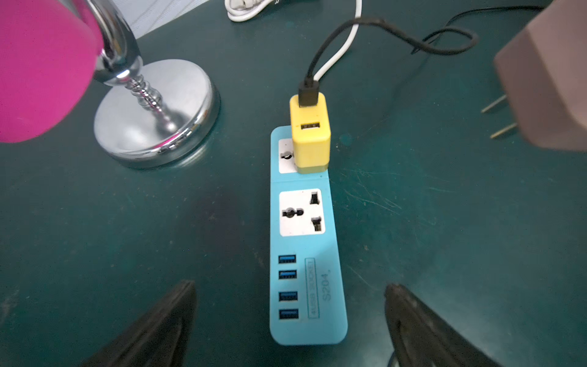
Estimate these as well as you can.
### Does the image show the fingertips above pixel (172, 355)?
Yes.

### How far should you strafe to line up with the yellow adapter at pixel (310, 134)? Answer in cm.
Around 1.2 centimetres right.

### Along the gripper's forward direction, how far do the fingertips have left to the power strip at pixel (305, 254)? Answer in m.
Estimated 0.041 metres.

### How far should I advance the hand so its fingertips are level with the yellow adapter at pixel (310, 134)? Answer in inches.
The yellow adapter at pixel (310, 134): 2.7 inches.

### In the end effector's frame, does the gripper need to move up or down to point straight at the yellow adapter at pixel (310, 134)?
Go up.

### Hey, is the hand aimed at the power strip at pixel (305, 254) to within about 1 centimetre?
no

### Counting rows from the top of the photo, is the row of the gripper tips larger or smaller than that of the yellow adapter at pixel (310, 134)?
The row number is larger for the gripper tips.

